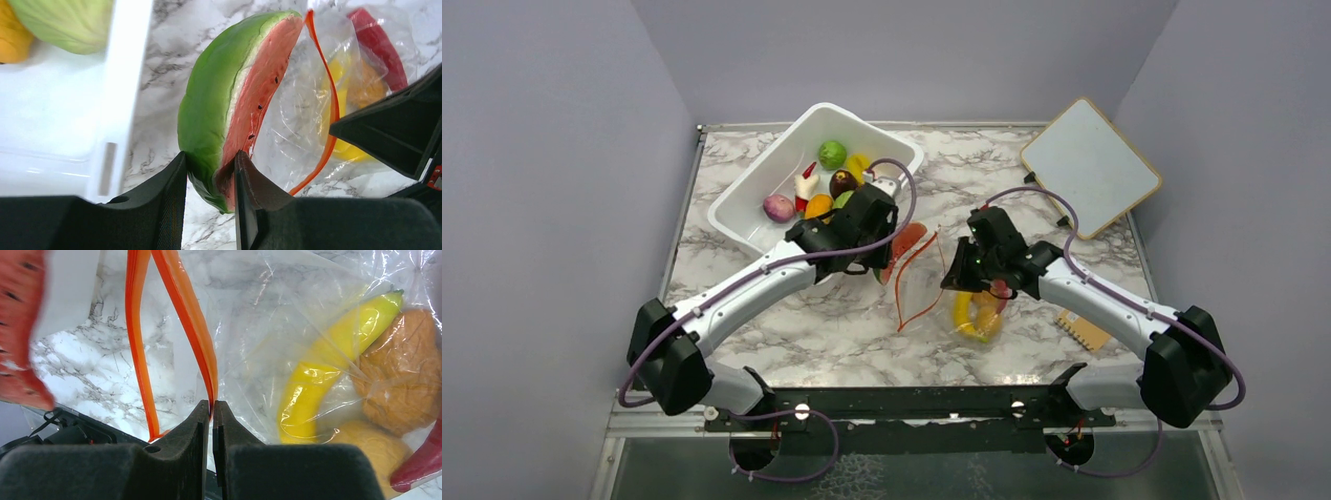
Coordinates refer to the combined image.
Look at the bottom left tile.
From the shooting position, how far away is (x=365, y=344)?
0.539ft

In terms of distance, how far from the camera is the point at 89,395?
0.419m

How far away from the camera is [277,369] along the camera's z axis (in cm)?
22.0

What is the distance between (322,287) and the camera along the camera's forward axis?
175 mm

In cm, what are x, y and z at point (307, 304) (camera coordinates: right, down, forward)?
(6.9, -5.7, 18.5)

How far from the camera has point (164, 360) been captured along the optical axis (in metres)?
0.289

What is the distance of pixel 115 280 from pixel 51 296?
0.069m

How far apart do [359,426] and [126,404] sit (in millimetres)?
323

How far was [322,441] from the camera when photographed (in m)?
0.199

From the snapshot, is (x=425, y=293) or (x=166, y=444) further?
(x=425, y=293)

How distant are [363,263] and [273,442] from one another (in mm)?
186

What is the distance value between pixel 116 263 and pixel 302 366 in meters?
0.236

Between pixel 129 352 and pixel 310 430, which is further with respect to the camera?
pixel 129 352

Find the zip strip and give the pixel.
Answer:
[183,317]

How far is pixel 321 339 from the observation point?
18.9cm

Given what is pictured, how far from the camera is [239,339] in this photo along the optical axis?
8.94 inches

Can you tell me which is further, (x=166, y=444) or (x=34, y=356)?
(x=34, y=356)

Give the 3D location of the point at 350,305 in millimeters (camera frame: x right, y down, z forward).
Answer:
(97, -52, 171)
